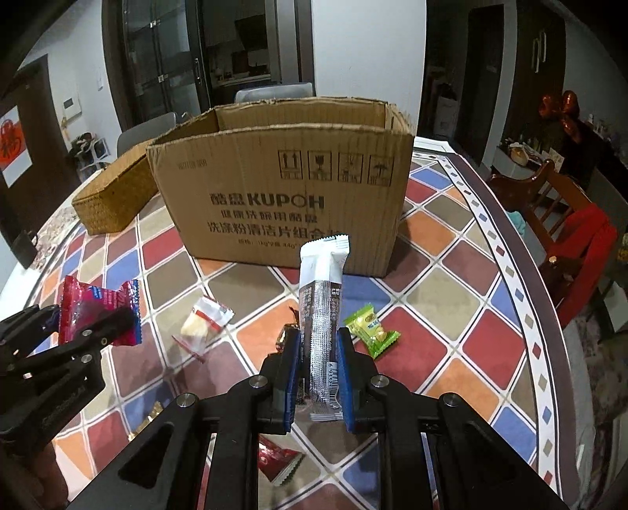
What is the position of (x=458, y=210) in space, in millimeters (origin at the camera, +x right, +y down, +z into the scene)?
(221, -94, 327)

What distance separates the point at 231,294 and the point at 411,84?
139.7cm

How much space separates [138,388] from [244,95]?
1.133 metres

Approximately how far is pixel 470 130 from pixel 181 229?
11.064 ft

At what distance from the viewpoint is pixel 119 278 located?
262 millimetres

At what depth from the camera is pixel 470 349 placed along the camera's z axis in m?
0.188

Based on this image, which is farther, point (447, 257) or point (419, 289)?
point (447, 257)

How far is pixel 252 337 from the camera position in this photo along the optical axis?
21.0 cm

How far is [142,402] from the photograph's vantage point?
160 millimetres

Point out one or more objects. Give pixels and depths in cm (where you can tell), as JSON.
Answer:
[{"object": "stick packet", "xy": [320, 298], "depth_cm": 12.3}, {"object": "red-pink packet", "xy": [98, 304]}, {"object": "box", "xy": [283, 196], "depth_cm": 18.4}]

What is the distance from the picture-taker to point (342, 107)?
0.237 meters

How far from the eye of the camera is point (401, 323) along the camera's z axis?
0.213 m

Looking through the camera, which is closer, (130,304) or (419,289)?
(130,304)

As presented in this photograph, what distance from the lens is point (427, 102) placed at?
8.277 ft

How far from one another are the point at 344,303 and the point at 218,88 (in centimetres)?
378.7

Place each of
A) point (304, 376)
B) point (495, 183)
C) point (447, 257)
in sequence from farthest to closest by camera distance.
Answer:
point (495, 183)
point (447, 257)
point (304, 376)

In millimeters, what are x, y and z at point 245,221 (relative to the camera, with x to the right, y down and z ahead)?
(-65, -44, 211)

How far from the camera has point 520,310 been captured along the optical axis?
20.7 cm
